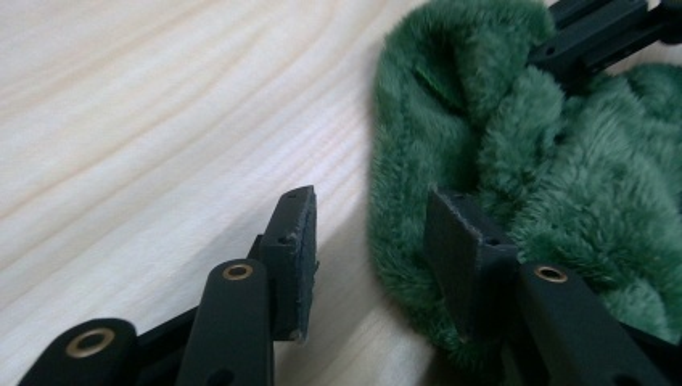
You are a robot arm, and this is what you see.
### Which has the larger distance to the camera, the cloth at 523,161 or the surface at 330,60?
the surface at 330,60

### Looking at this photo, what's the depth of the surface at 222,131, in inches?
5.3 inches

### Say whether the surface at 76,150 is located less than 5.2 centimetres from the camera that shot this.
no

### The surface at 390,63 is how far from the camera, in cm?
14.6 centimetres

